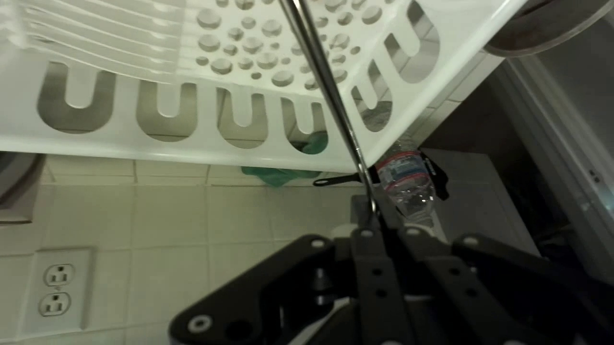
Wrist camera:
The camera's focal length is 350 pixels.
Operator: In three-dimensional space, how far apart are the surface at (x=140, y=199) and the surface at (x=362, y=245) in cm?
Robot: 54.7
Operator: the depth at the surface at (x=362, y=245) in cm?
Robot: 12.0
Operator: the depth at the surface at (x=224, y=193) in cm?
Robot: 64.3
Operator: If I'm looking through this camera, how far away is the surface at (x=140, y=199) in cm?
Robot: 57.9
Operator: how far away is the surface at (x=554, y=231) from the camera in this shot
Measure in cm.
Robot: 247.9
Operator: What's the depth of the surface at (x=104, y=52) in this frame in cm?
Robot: 34.7
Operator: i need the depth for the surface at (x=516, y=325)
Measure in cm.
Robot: 7.5
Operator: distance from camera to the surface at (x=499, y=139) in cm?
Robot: 252.8
